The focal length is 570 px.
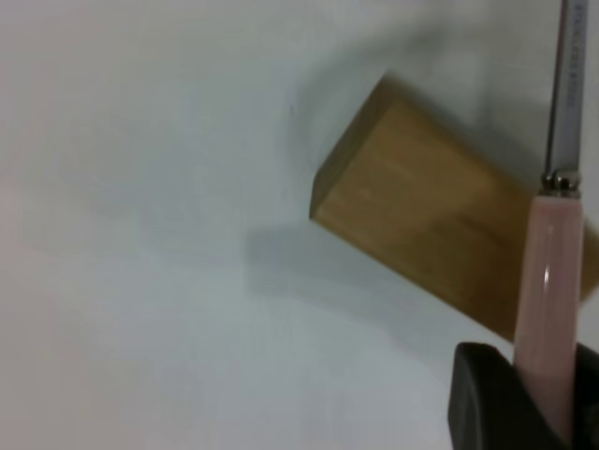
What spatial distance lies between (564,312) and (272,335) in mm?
97

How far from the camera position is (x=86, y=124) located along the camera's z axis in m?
0.16

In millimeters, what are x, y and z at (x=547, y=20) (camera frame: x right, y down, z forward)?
(64, -53, 147)

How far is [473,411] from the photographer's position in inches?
3.80

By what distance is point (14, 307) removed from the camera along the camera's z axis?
0.19 m

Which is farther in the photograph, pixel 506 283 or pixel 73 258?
pixel 73 258

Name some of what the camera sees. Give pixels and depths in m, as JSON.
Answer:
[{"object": "pink spoon", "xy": [548, 308], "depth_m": 0.117}]

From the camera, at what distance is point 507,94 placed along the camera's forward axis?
0.15 m

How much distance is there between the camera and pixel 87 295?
0.19 meters

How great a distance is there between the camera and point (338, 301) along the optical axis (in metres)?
0.18

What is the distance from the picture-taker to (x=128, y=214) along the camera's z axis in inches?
6.89

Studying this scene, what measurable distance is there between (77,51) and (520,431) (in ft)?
0.46

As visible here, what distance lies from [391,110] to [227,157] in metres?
0.05

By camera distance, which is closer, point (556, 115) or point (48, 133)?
point (556, 115)

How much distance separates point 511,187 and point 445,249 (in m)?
0.02

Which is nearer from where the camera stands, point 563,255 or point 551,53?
point 563,255

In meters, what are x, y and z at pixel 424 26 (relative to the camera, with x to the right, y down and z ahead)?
(0.033, -0.052, 0.148)

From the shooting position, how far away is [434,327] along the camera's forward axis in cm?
18.4
